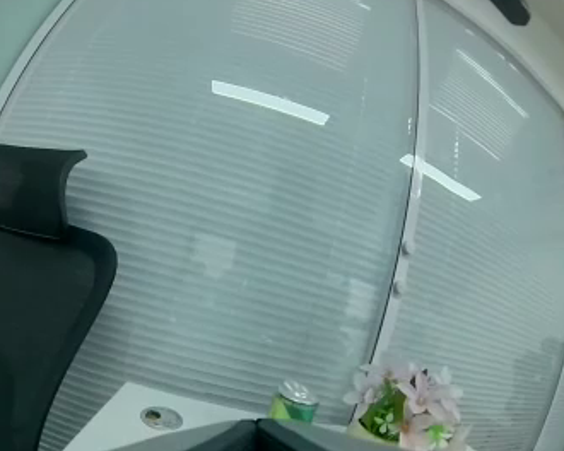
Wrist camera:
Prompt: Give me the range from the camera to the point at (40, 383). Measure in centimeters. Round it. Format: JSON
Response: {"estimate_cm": 23}

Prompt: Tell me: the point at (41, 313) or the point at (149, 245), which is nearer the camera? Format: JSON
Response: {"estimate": "point at (41, 313)"}

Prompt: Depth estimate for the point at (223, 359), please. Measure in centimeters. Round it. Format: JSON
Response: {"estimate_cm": 47}

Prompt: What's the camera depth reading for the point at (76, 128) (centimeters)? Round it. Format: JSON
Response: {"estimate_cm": 50}

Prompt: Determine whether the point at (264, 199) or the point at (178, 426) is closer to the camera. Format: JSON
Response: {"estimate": "point at (178, 426)"}

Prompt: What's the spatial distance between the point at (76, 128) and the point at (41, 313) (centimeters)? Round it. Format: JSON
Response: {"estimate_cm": 43}

